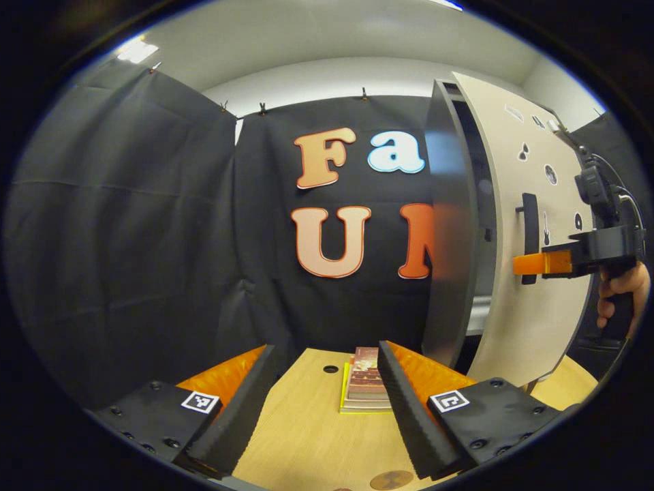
1. What's the depth of the spot at pixel 349,179 in this frame, in inches? Round it. Write numbers in words.
thirty-two inches
2. The spot at pixel 262,110 nearer to the lens than the cabinet near 447,239? Yes or no?
no
3. If you stretched a string from the spot at pixel 152,180 straight to the cabinet near 447,239, how long would it be, in inches? Round it. Write numbers in words.
thirty-six inches
4. How much is the distance from the spot at pixel 310,143 to the spot at pixel 268,406, in inches? Round it. Write numbers in words.
forty-three inches
5. How far does the spot at pixel 268,406 lie from the point of view of this shot, in inches? Round it. Write numbers in words.
seventeen inches
6. What's the spatial distance between the spot at pixel 295,184 and the spot at pixel 349,179, in inches? Round it. Write numbers in words.
nine inches
7. Please give distance of the spot at pixel 262,110 from the spot at pixel 439,254. Answer in inches. Round it. Write numbers in words.
forty-three inches
8. In this image, is the spot at pixel 310,143 over 50 inches away from the camera? Yes or no?
no
